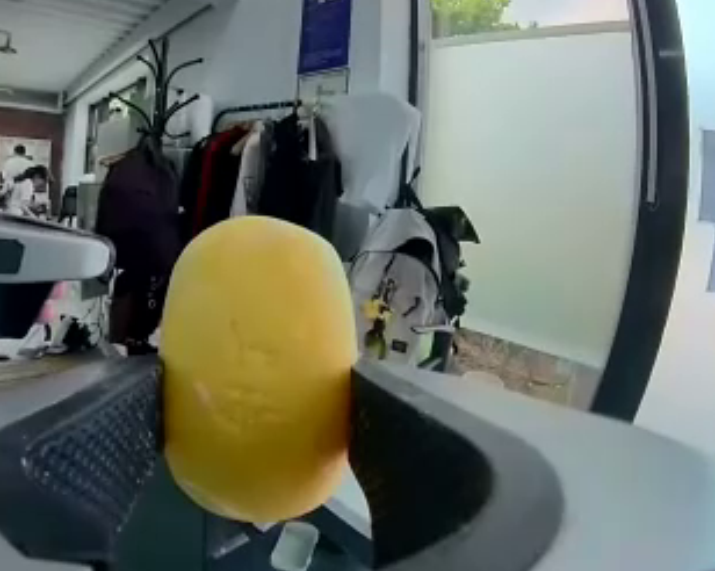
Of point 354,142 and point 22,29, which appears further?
point 22,29

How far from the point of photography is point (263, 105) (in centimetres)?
135.2

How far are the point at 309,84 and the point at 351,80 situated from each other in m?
0.23

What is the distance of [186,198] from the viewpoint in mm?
1310

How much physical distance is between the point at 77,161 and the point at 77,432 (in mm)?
5450

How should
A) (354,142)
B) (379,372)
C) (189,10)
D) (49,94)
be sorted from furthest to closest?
(49,94), (189,10), (354,142), (379,372)

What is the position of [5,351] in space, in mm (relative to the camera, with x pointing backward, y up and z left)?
(-1765, -650, 2414)

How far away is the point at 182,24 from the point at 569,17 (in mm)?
2571

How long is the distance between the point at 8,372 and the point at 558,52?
348.2 centimetres

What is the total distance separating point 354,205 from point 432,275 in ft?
1.17

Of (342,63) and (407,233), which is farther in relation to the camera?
(342,63)

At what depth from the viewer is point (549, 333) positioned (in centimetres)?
140.0

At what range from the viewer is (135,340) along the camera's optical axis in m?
1.20

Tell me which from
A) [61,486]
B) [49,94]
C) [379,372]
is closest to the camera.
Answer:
[61,486]

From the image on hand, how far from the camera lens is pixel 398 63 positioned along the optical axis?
1308 mm

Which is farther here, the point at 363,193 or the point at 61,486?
the point at 363,193

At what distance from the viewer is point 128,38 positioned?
2361mm

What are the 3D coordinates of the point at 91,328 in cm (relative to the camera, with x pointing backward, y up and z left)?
(-223.9, -43.5, 198.2)

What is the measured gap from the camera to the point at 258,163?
1.16m

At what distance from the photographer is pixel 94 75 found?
303.1 cm

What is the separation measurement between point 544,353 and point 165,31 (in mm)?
3300

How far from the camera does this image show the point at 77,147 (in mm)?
3585

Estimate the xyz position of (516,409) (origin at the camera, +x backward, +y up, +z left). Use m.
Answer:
(-0.087, -0.031, -0.039)
